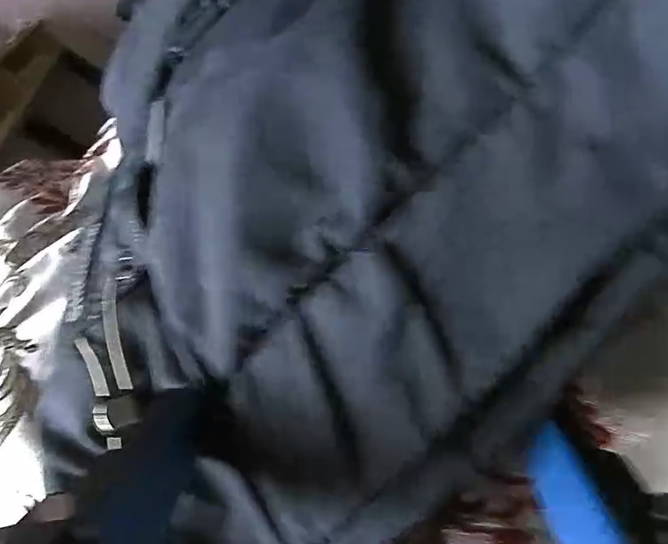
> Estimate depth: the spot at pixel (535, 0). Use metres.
0.112 m
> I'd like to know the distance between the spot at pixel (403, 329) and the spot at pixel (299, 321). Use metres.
0.022 m
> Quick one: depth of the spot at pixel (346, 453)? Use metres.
0.099 m
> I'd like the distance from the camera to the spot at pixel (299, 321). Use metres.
0.109 m
